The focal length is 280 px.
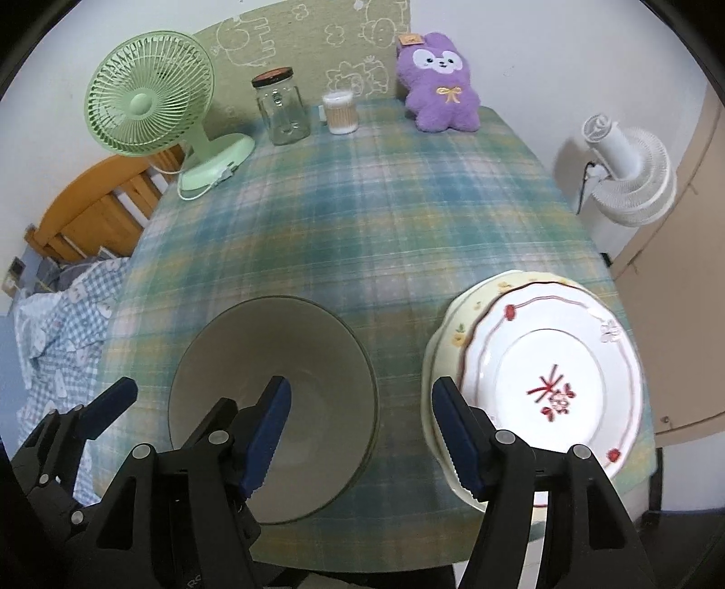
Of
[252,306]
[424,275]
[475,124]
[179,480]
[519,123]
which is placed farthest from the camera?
[519,123]

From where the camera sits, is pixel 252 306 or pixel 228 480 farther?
pixel 252 306

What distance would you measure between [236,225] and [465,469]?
1.235ft

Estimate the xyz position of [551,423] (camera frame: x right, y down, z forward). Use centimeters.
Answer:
(15.1, 8.9, 17.0)

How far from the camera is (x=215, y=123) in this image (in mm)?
466

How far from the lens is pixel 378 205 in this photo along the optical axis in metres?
0.325

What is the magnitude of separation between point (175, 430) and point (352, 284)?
0.206 m

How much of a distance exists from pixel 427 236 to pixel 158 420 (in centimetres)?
36.5

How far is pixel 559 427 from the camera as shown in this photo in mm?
167

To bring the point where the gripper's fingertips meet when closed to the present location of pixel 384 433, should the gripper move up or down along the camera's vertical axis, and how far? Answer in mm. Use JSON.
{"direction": "down", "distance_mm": 63}

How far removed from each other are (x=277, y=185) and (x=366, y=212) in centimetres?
15.4

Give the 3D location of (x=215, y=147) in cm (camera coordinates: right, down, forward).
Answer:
(-29.4, -33.0, 43.8)

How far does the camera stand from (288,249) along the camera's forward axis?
0.309 m

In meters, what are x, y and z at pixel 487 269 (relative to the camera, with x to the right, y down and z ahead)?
(0.132, -0.043, 0.268)

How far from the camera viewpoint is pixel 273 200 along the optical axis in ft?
1.164

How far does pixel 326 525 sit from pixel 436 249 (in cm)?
28.6

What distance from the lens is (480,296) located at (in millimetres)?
210

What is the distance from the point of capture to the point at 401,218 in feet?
1.022

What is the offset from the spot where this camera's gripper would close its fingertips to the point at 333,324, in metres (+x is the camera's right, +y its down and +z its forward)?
(-0.015, -0.030, 0.014)

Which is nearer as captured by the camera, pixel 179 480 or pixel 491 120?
pixel 179 480

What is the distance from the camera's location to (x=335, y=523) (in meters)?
0.179

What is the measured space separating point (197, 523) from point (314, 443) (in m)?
0.102

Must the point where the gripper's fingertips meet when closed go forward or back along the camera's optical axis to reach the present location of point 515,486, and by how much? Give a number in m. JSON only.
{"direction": "back", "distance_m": 0.076}

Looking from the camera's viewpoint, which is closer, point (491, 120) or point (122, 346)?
point (122, 346)

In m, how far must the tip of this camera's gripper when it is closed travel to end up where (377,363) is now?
0.111

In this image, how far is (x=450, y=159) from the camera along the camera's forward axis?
36.0cm

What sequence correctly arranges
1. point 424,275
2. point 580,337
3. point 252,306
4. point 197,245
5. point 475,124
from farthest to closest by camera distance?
point 475,124
point 197,245
point 424,275
point 580,337
point 252,306
